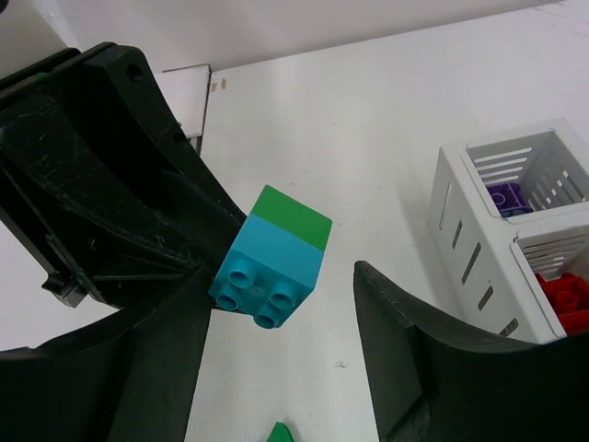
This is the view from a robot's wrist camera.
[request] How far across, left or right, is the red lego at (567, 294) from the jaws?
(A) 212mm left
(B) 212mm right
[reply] B
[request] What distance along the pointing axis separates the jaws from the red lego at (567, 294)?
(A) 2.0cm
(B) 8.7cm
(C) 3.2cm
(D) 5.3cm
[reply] D
